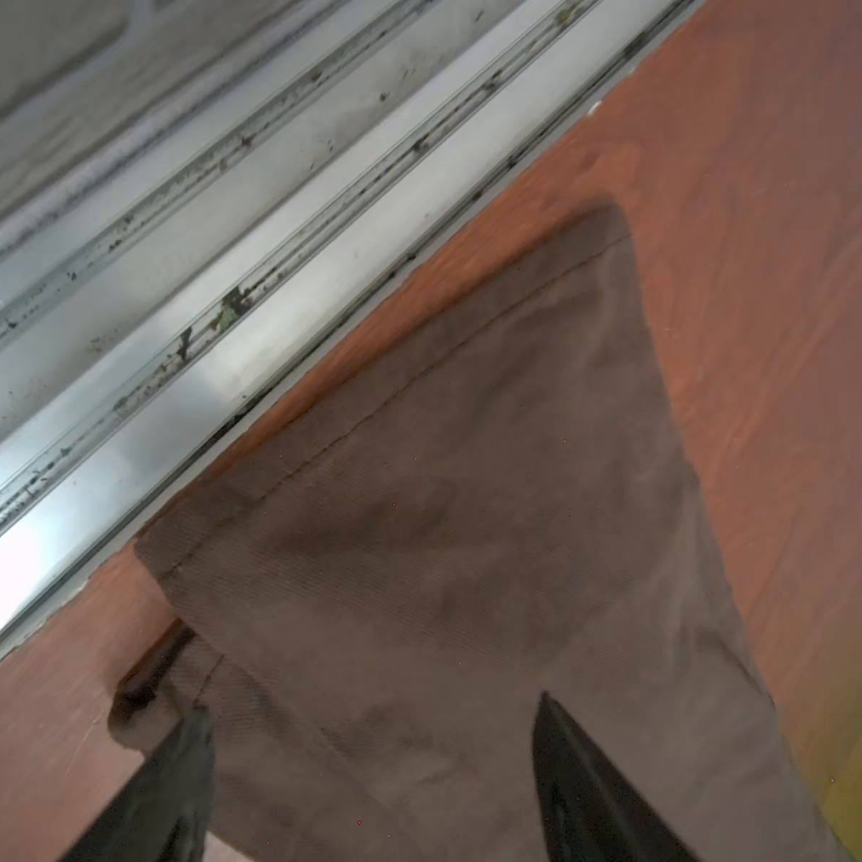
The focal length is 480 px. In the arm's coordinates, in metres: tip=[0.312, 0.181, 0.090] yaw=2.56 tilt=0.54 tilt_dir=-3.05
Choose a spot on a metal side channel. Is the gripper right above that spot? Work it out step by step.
Metal side channel: at (87, 372)
Going straight down, the gripper lands at: (277, 587)
Gap right in the picture ≈ -0.051 m
Gap up in the picture ≈ 0.065 m
Picture right, in the arm's axes = (cos(yaw), sin(yaw)) = (cos(2.56), sin(2.56)) = (-0.836, 0.549)
Picture up, in the arm's axes = (-sin(yaw), cos(yaw)) = (-0.549, -0.836)
Move = gap right * picture right + gap up * picture up = -0.051 * (-0.836, 0.549) + 0.065 * (-0.549, -0.836) = (0.007, -0.082) m
Target = tip + move = (0.312, 0.181) + (0.007, -0.082) = (0.319, 0.099) m
Distance to move = sqrt(0.007^2 + (-0.082)^2) = 0.082 m
Lined up (within 0.02 m)? 0.082 >= 0.02, so no
